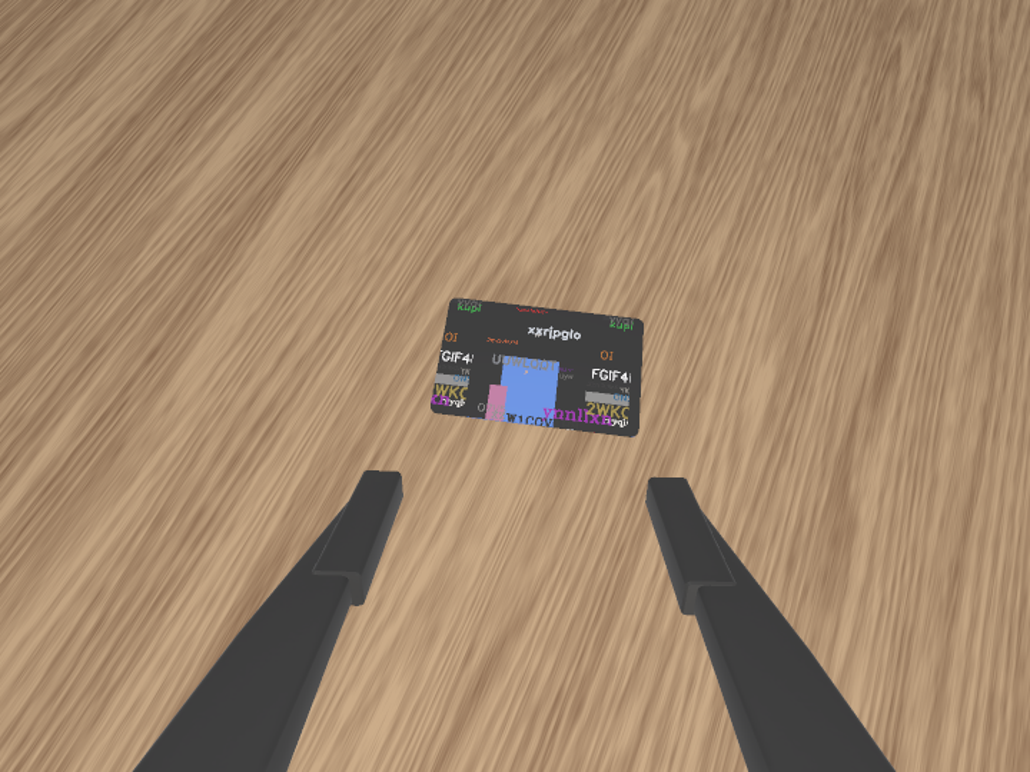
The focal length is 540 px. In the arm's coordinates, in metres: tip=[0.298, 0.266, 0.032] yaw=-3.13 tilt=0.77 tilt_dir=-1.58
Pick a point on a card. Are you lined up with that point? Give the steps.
Card: at (540, 368)
Spot straight below the gripper: (519, 516)
Gap right in the image: about 0.007 m
Gap up in the image: about 0.062 m
Image right, in the arm's axes = (cos(yaw), sin(yaw)) = (cos(-3.13), sin(-3.13)) = (-1.000, -0.012)
Image up, in the arm's axes = (-sin(yaw), cos(yaw)) = (0.012, -1.000)
Move = gap right * image right + gap up * image up = 0.007 * (-1.000, -0.012) + 0.062 * (0.012, -1.000) = (-0.006, -0.062) m
New position = tip + move = (0.298, 0.266) + (-0.006, -0.062) = (0.292, 0.204) m
Length of the move = sqrt((-0.006)^2 + (-0.062)^2) = 0.062 m
Lined up (within 0.02 m)? 0.062 >= 0.02, so no
